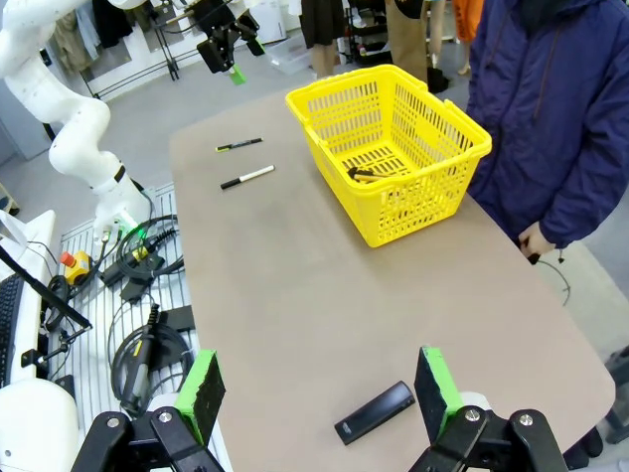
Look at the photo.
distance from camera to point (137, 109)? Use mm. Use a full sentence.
From where the picture was taken, point (137, 109) is about 3385 millimetres away.
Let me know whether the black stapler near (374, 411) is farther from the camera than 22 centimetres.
Yes.
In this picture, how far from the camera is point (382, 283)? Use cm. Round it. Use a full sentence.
The depth of point (382, 283) is 61 centimetres.
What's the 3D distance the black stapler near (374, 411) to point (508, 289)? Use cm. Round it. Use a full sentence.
The distance from the black stapler near (374, 411) to point (508, 289) is 32 centimetres.
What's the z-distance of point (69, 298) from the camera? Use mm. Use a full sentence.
In camera coordinates, point (69, 298) has a depth of 854 millimetres.
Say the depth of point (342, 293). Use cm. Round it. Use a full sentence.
The distance between the lens and point (342, 293) is 61 centimetres.
